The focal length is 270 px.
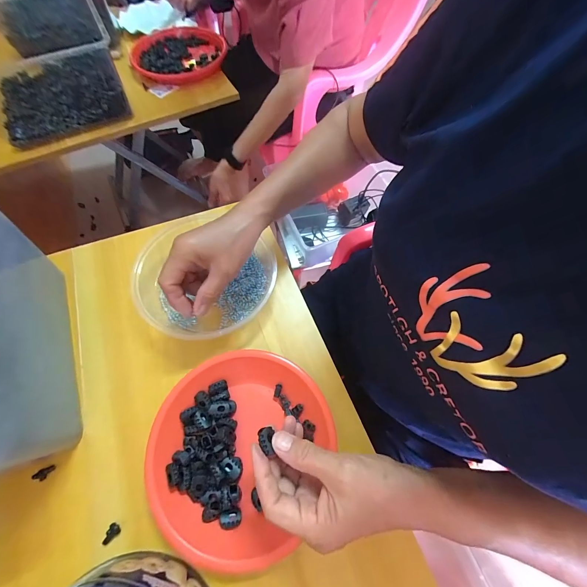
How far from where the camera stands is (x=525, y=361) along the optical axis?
0.17 m

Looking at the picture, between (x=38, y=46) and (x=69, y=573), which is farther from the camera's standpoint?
(x=38, y=46)

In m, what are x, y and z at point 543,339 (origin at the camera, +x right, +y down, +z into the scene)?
(0.140, 0.026, 0.157)

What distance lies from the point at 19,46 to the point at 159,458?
1.04 meters

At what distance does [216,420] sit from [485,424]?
258 millimetres

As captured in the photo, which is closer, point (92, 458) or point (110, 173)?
point (92, 458)

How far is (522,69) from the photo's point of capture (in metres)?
0.15

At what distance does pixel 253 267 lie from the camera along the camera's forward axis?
1.313 feet

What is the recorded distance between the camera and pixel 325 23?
1.878 feet

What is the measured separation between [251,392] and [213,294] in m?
0.14

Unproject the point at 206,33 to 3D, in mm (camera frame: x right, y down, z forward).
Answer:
(-233, -695, 711)

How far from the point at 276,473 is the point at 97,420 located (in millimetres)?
231

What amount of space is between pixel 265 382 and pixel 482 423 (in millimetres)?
221

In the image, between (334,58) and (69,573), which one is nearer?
(69,573)

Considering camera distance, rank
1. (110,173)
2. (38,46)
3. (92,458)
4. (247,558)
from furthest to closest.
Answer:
(110,173) > (38,46) > (92,458) > (247,558)

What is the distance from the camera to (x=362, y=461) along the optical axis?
0.23 metres

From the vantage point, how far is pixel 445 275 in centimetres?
19.5

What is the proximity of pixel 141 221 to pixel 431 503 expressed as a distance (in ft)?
4.67

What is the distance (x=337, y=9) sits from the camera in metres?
0.57

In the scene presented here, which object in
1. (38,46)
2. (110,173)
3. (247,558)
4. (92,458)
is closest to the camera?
(247,558)

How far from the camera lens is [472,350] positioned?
7.41 inches

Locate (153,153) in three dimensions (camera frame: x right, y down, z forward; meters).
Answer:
(-0.555, -0.556, 1.065)

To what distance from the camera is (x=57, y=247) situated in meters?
1.03
